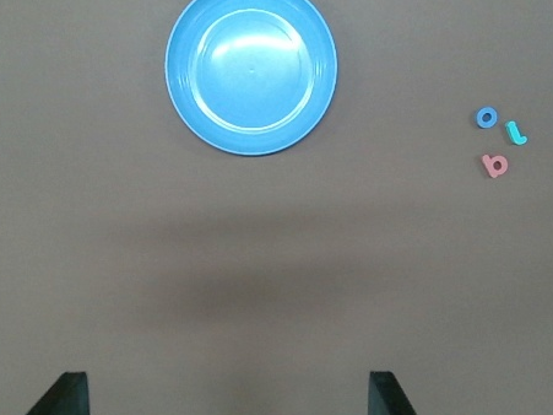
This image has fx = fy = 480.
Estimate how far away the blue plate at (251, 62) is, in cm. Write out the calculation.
Physical size: about 19.7 cm
Edge pixels: (166, 66), (336, 66)
Size in the image = 336 - 166 = 170 px
Depth = focal length * physical size / size in the image = 480 * 19.7 / 170 = 55.6 cm
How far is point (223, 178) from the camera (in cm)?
59.6
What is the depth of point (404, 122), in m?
0.580
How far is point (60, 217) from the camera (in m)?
0.610
